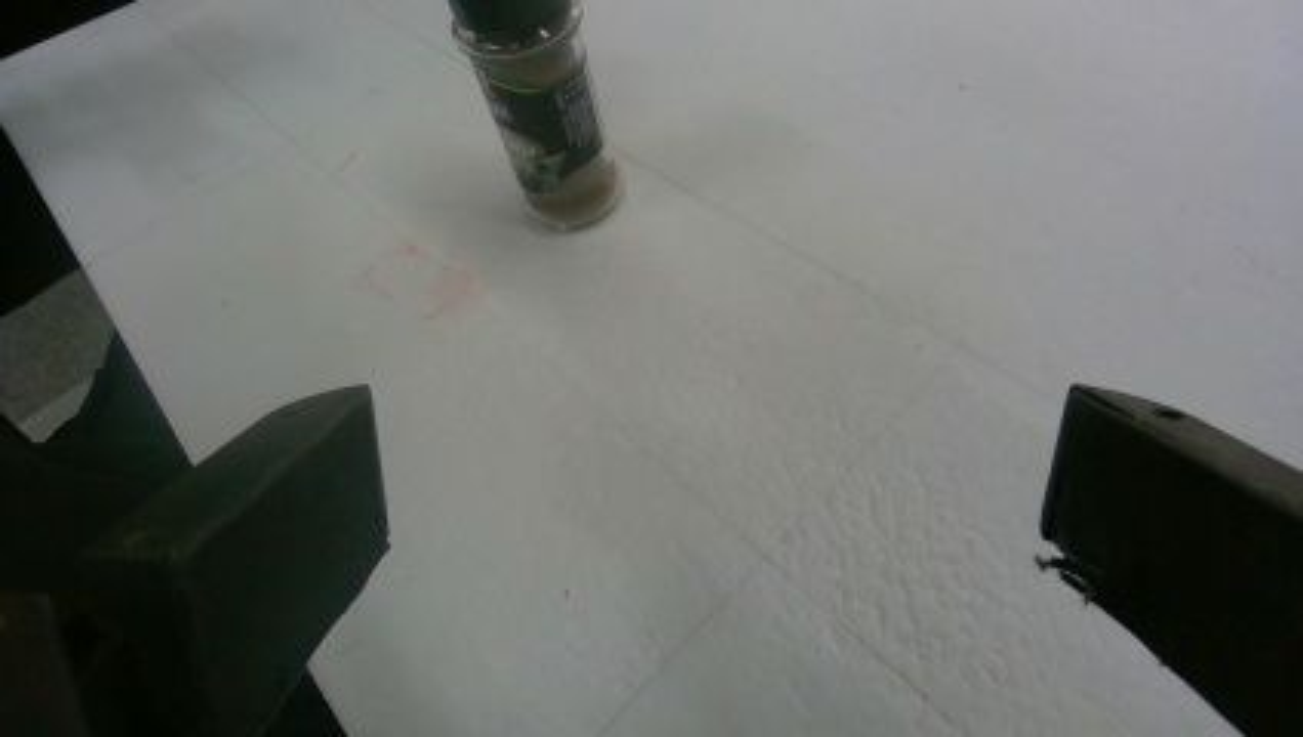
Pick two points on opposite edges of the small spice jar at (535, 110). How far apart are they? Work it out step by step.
True span ≈ 3.6 cm
Opposite edges: (491, 119), (594, 98)
Span in pixels = √((594 − 491)² + (119 − 98)²) = 105 px
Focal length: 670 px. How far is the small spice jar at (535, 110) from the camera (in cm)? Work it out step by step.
Distance = focal length × true span / span in pixels = 670 × 3.6 / 105 = 23.0 cm
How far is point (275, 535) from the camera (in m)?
0.07
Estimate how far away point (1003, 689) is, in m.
0.16
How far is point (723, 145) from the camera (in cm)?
28.1
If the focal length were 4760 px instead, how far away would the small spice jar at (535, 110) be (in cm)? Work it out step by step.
Distance = focal length × true span / span in pixels = 4760 × 3.6 / 105 = 163.2 cm
